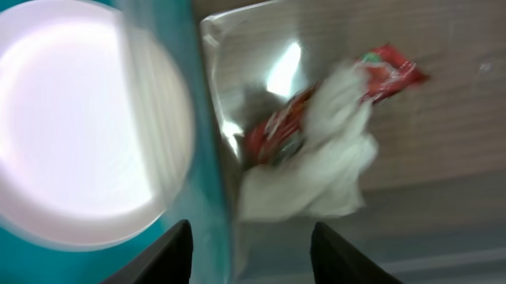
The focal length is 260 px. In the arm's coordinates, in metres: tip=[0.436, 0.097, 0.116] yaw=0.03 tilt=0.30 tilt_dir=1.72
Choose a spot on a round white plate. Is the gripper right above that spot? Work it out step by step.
Round white plate: at (80, 204)
Where the gripper would land: (257, 165)
Offset right in the picture ≈ -0.152 m
Offset up in the picture ≈ -0.036 m
Picture right, in the arm's axes = (cos(yaw), sin(yaw)) = (cos(0.03), sin(0.03)) = (1.000, 0.030)
Picture up, in the arm's axes = (-sin(yaw), cos(yaw)) = (-0.030, 1.000)
Move = offset right × picture right + offset up × picture up = -0.152 × (1.000, 0.030) + (-0.036) × (-0.030, 1.000) = (-0.151, -0.041) m
Target = tip + move = (0.436, 0.097) + (-0.151, -0.041) = (0.285, 0.056) m
Length of the move = √((-0.151)² + (-0.041)²) = 0.156 m
Lined up (within 0.02 m)? 0.156 ≥ 0.02, so no
